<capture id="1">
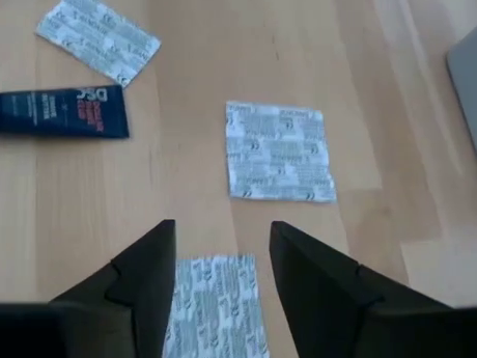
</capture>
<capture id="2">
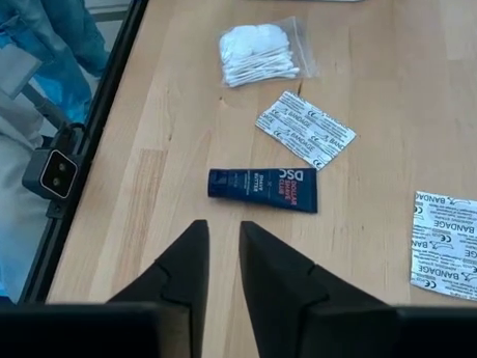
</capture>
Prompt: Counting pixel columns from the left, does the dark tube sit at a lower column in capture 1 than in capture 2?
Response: Yes

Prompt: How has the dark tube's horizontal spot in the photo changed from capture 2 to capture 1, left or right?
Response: Left

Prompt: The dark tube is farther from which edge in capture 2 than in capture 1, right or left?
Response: Left

